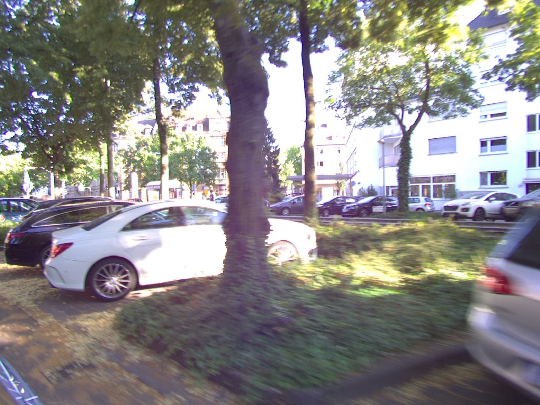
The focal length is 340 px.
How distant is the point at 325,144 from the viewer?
73.5 meters

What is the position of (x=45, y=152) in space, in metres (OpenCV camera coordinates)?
(-14.06, -3.01, 21.07)

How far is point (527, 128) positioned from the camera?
26293 millimetres

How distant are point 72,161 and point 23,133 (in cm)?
374

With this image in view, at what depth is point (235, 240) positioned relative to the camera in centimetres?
551

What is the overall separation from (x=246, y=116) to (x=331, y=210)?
1874 cm

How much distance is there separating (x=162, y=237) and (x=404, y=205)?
16111 millimetres

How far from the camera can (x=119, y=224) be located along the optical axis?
5.09 metres

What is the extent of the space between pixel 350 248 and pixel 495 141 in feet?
104

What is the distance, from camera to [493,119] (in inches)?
1087

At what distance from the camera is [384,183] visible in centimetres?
1775

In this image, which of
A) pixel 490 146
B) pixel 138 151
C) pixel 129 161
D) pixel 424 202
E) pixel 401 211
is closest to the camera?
pixel 401 211

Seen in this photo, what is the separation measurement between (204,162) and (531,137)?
166 feet

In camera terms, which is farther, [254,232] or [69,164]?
[69,164]

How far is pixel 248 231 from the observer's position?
5.58 m

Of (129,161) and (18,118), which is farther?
(129,161)

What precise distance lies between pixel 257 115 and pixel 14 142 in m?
25.8

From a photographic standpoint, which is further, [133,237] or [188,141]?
[188,141]

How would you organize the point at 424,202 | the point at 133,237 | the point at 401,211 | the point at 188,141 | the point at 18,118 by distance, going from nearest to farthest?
the point at 133,237 < the point at 401,211 < the point at 18,118 < the point at 424,202 < the point at 188,141

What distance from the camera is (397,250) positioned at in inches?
207

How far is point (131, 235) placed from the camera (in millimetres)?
5006

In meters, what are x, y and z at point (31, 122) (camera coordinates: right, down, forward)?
(-16.29, -5.30, 23.07)

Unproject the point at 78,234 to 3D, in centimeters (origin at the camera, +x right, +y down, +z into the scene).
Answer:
(-276, 45, 487)
